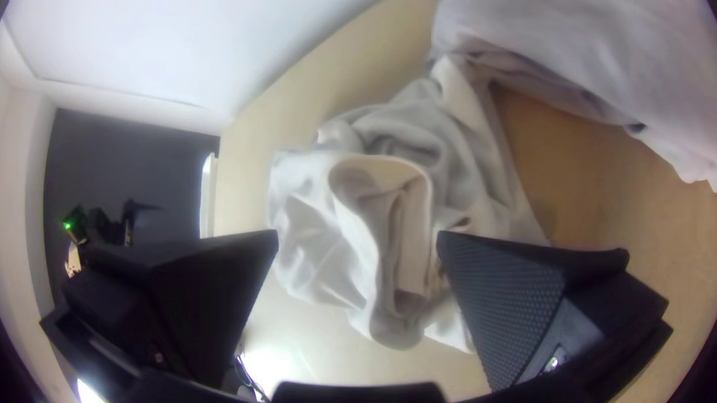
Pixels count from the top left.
Pixel (167,172) or pixel (276,115): which one is farther away from the camera? Answer: Pixel (167,172).
Need to know if pixel (543,30) is further from the camera than pixel (229,272). True or false? Answer: True.
Would you say pixel (257,190) sits under 300 millimetres away from the camera? True or false? Answer: False.
Depth to pixel (206,181), please. Answer: Approx. 1155 millimetres.
What distance separates pixel (475,23) from the camera? Answer: Approx. 124 millimetres.
How much distance lies between pixel (257,190) and pixel (167,172), point to point? Answer: Approx. 1505 millimetres.
